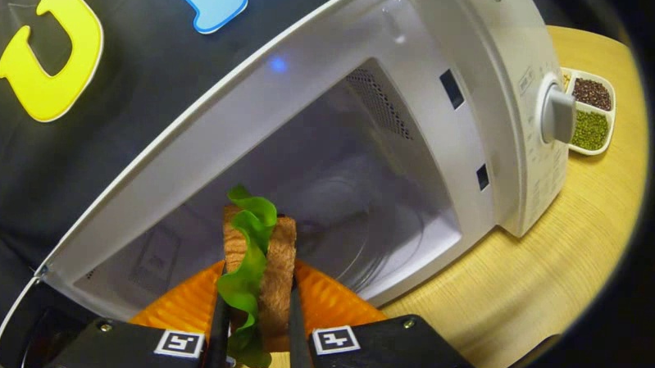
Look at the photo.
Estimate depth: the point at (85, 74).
Approximately 28.1 cm

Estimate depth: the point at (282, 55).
Approximately 8.3 cm

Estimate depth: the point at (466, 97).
Approximately 11.7 cm

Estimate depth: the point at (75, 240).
Approximately 9.5 cm

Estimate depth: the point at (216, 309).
Approximately 8.7 cm

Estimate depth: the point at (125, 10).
Approximately 25.6 cm

